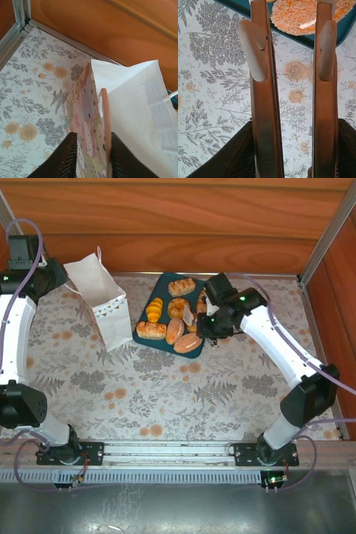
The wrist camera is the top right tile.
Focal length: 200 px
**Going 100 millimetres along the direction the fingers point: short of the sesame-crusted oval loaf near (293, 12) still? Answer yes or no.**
yes

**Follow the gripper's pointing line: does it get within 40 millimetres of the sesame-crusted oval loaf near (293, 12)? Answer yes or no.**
yes

